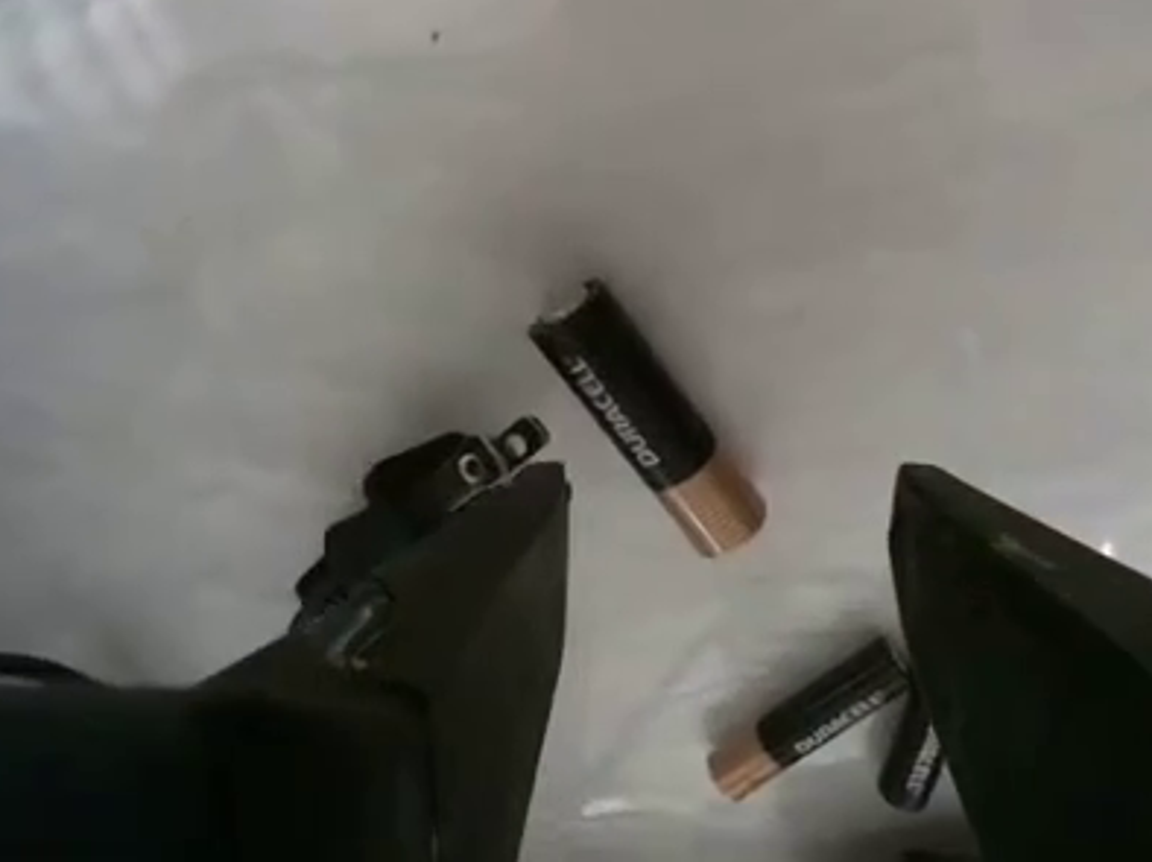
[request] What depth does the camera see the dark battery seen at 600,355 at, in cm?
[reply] Approximately 15.4 centimeters.
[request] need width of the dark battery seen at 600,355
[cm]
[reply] About 1.4 centimeters, judging by the image.
